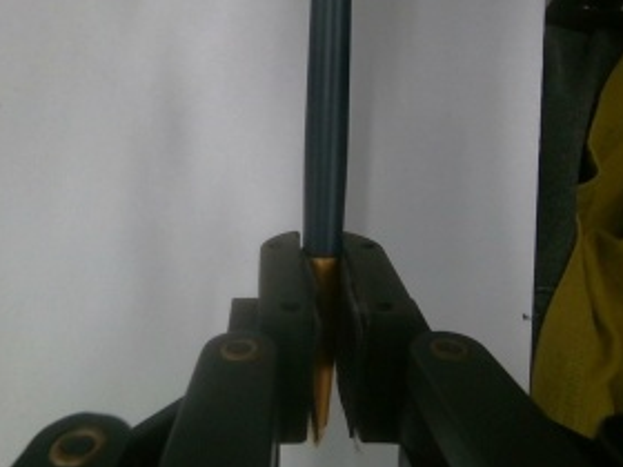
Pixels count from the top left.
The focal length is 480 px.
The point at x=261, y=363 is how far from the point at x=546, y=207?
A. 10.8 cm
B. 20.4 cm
B.
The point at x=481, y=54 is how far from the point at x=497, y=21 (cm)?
1.6 cm
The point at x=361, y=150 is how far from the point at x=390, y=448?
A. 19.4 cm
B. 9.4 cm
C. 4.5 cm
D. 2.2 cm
B.
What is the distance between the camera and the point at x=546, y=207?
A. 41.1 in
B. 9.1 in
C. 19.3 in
B.
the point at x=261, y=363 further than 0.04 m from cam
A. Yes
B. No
A.
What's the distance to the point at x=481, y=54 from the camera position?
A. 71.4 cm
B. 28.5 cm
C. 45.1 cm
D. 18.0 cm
D.
